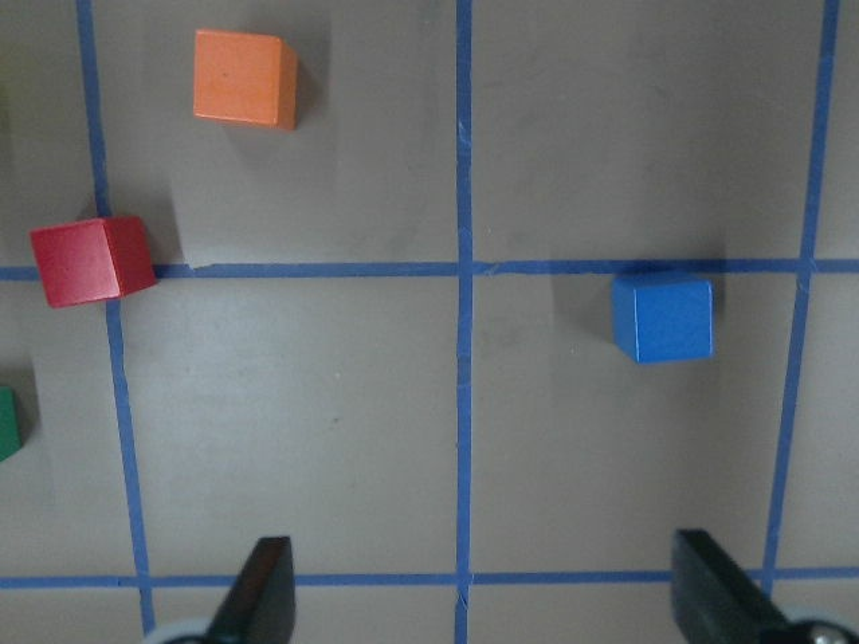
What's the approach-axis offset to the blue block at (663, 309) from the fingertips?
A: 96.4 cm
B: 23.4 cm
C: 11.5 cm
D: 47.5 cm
B
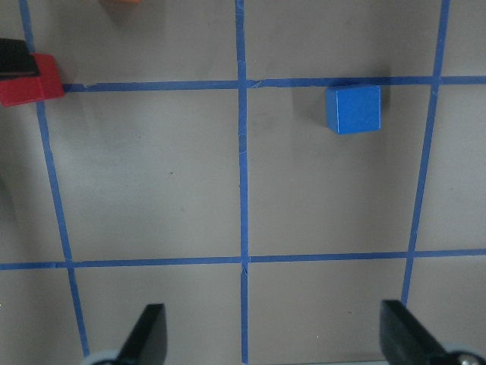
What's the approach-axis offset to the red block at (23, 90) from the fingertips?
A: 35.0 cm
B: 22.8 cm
B
